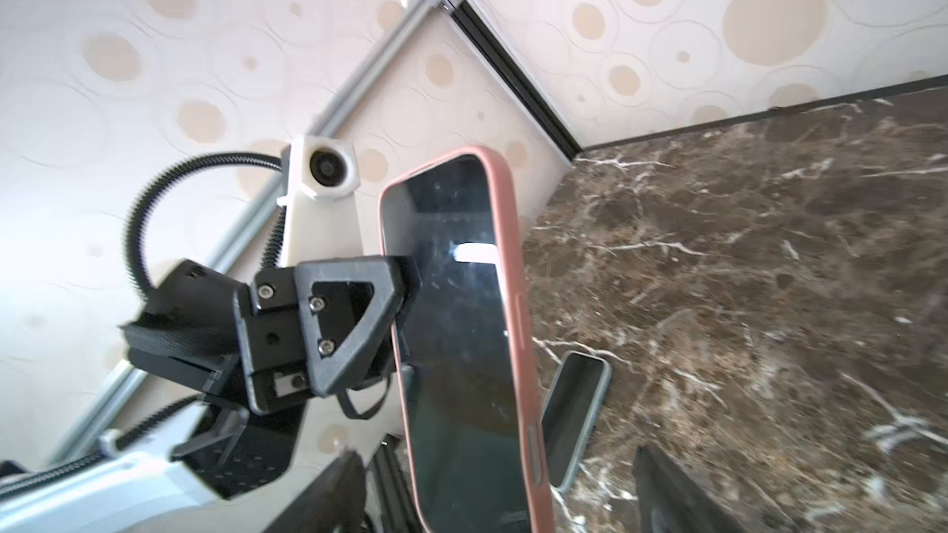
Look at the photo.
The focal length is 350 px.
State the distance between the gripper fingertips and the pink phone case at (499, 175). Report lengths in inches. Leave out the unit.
3
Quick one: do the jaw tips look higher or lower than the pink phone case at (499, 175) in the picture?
lower
